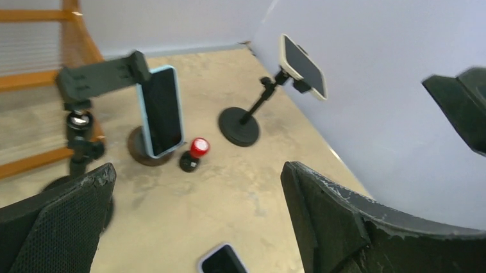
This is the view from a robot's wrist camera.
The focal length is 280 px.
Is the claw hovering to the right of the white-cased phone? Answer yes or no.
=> No.
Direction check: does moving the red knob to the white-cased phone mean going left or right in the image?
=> Right.
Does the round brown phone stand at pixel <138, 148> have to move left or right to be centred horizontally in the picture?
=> Right.
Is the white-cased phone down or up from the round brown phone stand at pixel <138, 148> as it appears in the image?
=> Up.
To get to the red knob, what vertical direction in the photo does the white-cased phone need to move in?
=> Down.
